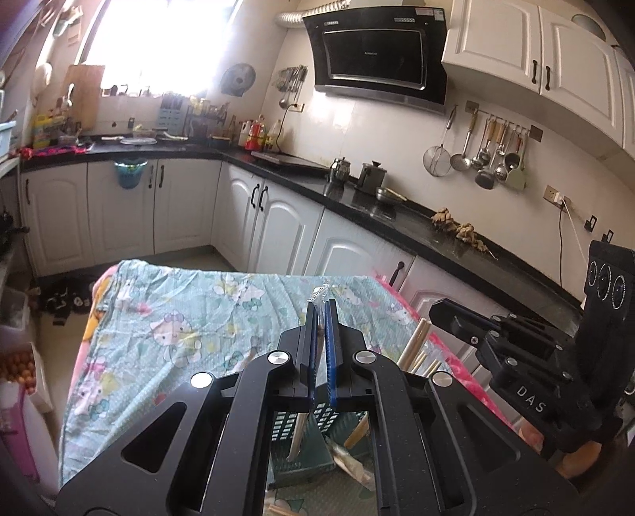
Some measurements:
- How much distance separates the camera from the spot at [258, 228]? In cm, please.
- 121.5 centimetres
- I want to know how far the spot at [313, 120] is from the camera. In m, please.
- 1.550 metres
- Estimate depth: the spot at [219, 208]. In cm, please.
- 143.0 centimetres
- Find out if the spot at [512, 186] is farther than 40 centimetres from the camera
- yep
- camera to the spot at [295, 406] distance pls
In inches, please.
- 2.5 inches
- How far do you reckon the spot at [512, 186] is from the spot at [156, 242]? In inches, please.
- 75.8 inches
